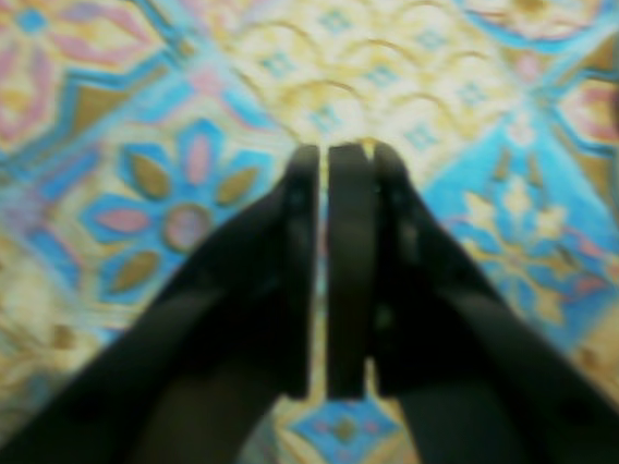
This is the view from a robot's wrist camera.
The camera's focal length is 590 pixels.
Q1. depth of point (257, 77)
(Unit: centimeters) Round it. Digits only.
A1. 22

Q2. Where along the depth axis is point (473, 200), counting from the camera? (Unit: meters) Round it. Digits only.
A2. 0.23

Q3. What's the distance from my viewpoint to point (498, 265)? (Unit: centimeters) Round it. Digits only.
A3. 22

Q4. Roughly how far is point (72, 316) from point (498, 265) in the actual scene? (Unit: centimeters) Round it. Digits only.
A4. 15

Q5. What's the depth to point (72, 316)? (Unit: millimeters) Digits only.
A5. 195

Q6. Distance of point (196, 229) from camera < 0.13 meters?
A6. Nope.

